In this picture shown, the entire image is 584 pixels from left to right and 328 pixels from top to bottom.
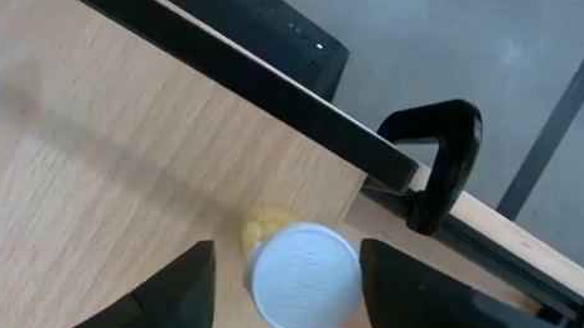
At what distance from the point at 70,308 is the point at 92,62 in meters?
0.093

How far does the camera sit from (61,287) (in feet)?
0.473

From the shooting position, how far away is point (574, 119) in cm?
128.5

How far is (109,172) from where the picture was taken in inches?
5.81

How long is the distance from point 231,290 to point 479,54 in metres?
1.227

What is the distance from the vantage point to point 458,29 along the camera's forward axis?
3.870 ft

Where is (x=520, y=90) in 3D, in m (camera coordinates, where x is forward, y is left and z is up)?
(1.230, -0.643, 0.207)

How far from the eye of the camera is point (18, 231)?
0.140m

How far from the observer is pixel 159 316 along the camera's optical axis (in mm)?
61

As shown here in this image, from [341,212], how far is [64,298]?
0.369 feet

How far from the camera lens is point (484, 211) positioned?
1.061 feet

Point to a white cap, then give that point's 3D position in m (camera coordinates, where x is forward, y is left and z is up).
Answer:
[304, 279], at (0.092, -0.003, -0.026)

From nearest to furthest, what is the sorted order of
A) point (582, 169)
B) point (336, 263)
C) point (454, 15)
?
1. point (336, 263)
2. point (454, 15)
3. point (582, 169)

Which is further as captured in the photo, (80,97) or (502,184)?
(502,184)

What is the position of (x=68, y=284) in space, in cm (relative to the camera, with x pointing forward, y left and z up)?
(14.5, 8.5, -4.6)

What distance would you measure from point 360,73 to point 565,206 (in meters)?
0.750

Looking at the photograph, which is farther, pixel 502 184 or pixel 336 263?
pixel 502 184

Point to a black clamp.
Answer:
(440, 162)

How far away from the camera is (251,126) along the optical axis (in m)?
0.159
